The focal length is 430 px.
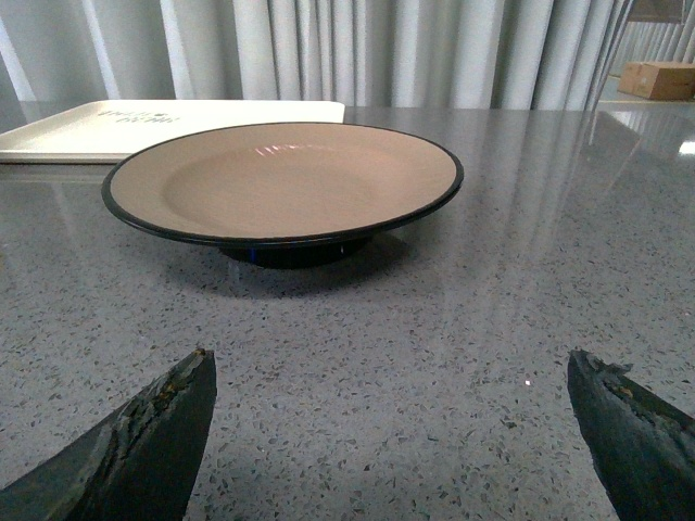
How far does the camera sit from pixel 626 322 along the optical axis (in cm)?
21.9

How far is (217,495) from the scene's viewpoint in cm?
14.2

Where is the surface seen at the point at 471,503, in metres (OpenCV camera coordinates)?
(0.040, 0.077, 0.139)

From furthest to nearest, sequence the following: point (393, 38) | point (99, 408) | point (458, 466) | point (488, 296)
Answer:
1. point (393, 38)
2. point (488, 296)
3. point (99, 408)
4. point (458, 466)

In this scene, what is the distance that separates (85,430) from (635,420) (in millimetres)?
179

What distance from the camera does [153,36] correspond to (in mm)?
698

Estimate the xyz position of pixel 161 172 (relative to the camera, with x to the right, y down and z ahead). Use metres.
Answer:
(-0.127, -0.064, 0.293)

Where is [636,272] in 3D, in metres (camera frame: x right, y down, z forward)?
(0.177, 0.004, 0.262)

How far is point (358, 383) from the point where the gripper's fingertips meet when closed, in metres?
0.088

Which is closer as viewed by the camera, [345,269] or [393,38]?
[345,269]

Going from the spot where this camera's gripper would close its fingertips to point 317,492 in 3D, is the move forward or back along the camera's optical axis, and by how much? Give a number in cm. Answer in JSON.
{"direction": "forward", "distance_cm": 4.2}

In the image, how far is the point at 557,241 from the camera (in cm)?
29.8

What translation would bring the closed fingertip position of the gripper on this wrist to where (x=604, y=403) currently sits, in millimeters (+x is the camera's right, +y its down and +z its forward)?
(44, 5, -14)

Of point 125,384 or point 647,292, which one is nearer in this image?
point 125,384

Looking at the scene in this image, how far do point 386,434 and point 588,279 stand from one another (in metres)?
0.168

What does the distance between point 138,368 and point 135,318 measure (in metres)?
0.040

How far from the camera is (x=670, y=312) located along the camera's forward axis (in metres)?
0.227

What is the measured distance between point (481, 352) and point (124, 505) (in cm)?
16.5

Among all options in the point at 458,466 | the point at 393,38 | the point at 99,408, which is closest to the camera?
the point at 458,466

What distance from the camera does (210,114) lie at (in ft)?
2.043

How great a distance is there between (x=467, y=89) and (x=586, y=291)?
53.1cm

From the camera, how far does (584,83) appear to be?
65.6 cm

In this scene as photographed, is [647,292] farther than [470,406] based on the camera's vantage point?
Yes

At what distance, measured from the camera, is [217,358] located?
19.8 centimetres

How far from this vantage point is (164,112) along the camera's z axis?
0.637 meters

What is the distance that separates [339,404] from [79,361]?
4.80 inches

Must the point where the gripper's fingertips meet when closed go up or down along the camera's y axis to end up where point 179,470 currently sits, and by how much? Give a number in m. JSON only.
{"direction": "down", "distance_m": 0.018}
